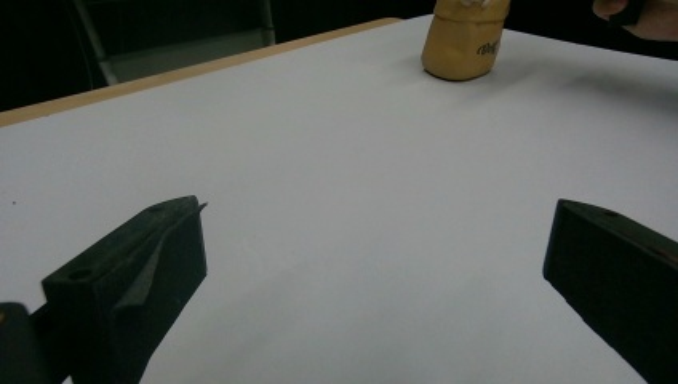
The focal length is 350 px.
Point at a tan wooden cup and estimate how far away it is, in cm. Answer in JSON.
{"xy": [466, 47], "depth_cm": 35.1}
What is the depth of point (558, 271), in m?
0.087
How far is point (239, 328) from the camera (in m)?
0.158
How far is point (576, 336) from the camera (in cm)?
15.4
